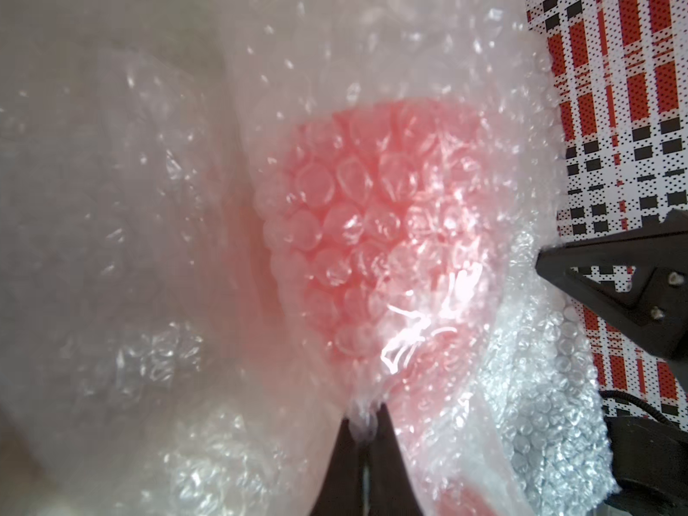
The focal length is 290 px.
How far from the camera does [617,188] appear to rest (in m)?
0.49

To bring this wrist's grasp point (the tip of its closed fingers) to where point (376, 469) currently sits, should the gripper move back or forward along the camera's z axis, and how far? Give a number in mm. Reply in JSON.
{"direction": "back", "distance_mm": 29}

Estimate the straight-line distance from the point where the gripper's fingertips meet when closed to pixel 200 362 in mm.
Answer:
69

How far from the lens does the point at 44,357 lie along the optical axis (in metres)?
0.09

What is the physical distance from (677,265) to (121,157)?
0.26m

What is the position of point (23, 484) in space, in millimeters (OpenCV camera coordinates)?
(-94, 63, 93)

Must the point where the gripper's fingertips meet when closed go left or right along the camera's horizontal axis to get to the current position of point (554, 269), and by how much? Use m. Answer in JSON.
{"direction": "right", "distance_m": 0.130}

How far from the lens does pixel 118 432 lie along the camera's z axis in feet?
0.34

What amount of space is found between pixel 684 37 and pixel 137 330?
0.74 m

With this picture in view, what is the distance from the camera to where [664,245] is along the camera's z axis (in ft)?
0.48

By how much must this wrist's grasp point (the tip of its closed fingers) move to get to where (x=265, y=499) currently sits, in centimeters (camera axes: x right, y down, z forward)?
(-4.2, 5.2, 3.9)

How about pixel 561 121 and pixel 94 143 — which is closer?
pixel 94 143

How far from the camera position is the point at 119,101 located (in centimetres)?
10.6

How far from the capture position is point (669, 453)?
265 millimetres

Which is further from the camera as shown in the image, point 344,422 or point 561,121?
point 561,121

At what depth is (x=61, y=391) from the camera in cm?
9.6

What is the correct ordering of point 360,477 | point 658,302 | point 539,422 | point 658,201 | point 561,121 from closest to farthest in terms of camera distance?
point 360,477 → point 658,302 → point 539,422 → point 658,201 → point 561,121

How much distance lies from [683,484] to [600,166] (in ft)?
1.52

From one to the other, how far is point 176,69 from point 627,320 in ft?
0.85

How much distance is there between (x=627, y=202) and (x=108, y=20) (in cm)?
70.1

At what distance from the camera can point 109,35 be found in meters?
0.11

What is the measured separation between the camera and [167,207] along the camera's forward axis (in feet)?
0.35

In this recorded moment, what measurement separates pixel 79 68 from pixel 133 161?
31 millimetres

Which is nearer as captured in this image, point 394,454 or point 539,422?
point 394,454

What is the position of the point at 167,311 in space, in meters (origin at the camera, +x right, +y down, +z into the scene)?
(-0.065, 0.019, 0.113)

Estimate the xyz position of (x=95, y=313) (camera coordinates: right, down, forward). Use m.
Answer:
(-0.080, 0.017, 0.100)

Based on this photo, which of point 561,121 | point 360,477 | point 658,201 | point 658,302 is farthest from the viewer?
point 561,121
